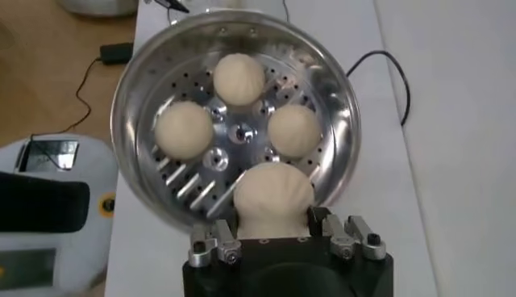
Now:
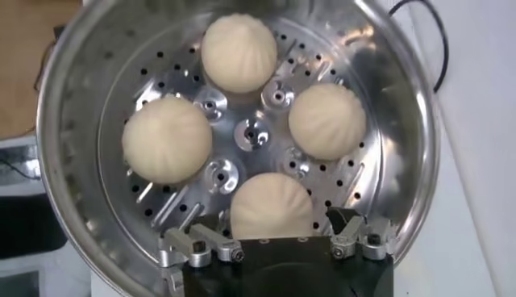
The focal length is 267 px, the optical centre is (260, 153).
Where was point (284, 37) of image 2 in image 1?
[272, 71]
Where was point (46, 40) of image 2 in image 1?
[92, 56]
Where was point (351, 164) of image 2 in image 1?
[310, 162]
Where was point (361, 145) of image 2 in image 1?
[319, 150]
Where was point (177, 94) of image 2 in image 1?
[194, 102]
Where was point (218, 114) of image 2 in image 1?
[221, 118]
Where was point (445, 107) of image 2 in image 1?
[408, 137]
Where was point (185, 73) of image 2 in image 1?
[201, 89]
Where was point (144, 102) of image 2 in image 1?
[171, 104]
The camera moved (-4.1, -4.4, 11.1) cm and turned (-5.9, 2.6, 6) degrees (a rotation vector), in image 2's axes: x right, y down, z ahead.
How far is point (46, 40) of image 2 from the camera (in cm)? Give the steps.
Same point in image 1: (92, 56)
Lens distortion: small
Corrected for the turn = (92, 56) rotated by (5.9, -2.6, -6) degrees = (55, 40)
Shift in x = 55 − 46 = 9 px, too small to triangulate
Depth by eye ≈ 116.0 cm
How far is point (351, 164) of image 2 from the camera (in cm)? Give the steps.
Same point in image 1: (310, 162)
Lens distortion: small
Corrected for the turn = (310, 162) rotated by (5.9, -2.6, -6) degrees = (297, 130)
Shift in x = 297 − 351 = -54 px
Pixels from centre = 297 − 260 = 37 px
Depth = (focal length × move right − pixels from centre × move ahead) ÷ shift = (267 × (-4.1) − 37 × 11.1) ÷ (-54) = (-1094.7 − 410.7) ÷ (-54) = -1505.4 ÷ (-54) = 27.9 cm
